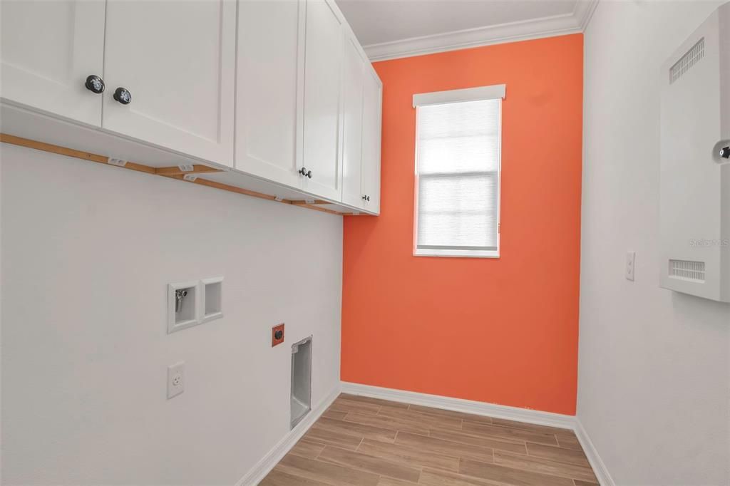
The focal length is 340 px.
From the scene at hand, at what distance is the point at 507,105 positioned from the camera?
2.51m

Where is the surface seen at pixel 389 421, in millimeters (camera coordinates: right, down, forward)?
(174, 1265, 2395)

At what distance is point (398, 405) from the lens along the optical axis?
8.70 ft

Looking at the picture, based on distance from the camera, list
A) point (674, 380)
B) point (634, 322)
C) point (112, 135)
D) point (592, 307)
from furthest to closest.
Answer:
point (592, 307), point (634, 322), point (674, 380), point (112, 135)

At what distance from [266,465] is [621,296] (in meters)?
2.03

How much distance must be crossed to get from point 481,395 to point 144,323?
7.57 ft

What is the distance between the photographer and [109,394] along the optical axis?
1.06 metres

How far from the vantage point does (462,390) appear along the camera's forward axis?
2.59 meters

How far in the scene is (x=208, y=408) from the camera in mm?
1448

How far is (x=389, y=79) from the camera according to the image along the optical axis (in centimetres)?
280

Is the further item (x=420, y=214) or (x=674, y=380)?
(x=420, y=214)

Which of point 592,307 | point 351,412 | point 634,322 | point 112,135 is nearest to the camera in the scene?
point 112,135

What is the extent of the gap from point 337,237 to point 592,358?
192 cm

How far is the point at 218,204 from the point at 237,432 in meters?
1.08

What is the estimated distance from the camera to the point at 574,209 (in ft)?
7.77

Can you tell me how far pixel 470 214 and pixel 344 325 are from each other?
1.38 m

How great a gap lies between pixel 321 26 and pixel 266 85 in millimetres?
657

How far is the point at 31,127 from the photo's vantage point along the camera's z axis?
0.74 m

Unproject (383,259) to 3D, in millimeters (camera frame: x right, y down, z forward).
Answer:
(156, 132, 2789)

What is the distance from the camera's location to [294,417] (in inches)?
85.0

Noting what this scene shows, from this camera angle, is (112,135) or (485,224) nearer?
(112,135)

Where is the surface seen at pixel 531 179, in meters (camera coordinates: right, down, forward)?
(1.21, -0.46, 2.45)
